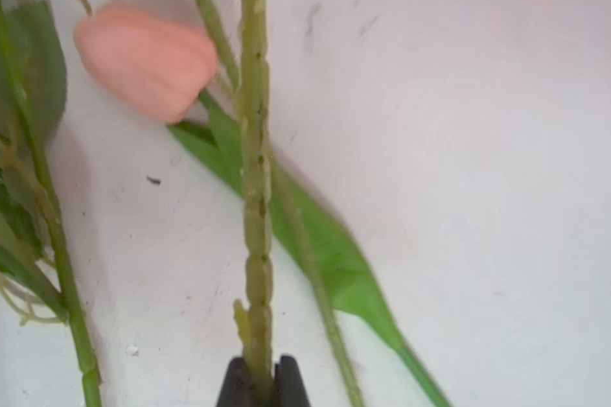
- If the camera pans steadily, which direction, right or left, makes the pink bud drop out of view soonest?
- Right.
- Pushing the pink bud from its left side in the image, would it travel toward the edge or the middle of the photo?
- The middle.
